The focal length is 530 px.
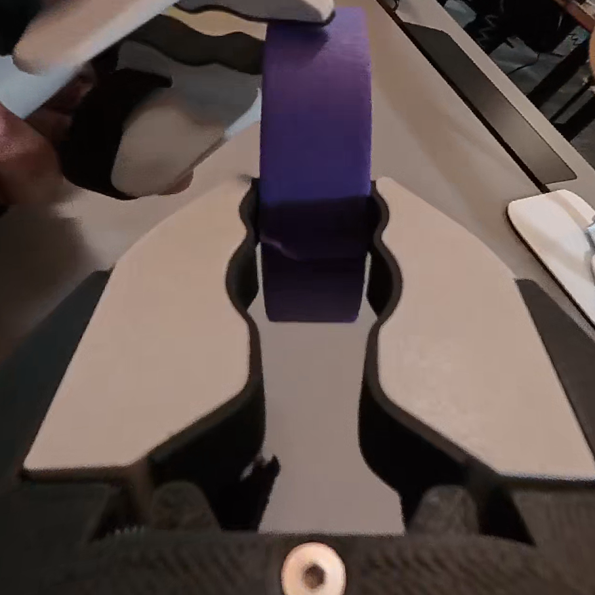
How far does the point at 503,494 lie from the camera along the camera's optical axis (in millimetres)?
67

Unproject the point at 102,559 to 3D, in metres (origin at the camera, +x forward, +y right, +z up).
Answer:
(0.057, -0.019, -0.024)

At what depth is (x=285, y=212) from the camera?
0.391 feet

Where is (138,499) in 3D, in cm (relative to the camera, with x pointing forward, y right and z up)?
(6.9, -1.9, -2.3)

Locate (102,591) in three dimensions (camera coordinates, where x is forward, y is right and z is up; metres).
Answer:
(0.055, -0.018, -0.026)

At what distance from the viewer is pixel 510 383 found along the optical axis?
0.254 ft

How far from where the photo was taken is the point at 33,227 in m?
0.22

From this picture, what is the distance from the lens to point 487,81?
23.70 inches

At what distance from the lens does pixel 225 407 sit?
0.245 ft

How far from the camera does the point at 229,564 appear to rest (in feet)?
0.18

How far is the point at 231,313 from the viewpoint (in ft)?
0.29

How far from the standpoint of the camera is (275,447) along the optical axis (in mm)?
222
